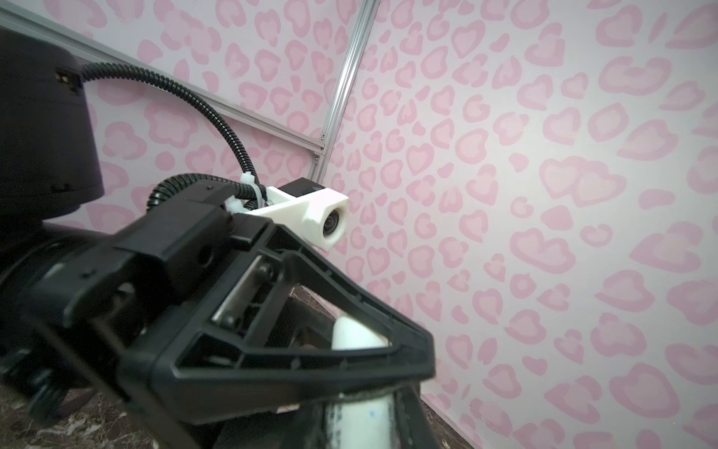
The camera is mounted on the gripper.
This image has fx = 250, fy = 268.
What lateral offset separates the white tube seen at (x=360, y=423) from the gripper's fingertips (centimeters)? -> 0.2 cm to the right or so.
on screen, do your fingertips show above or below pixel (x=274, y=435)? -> In the photo, the fingertips are above pixel (x=274, y=435).
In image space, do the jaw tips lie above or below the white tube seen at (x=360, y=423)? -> In the frame, the jaw tips are above the white tube seen at (x=360, y=423).
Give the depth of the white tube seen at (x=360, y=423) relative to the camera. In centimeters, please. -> Looks like 7.2 cm.
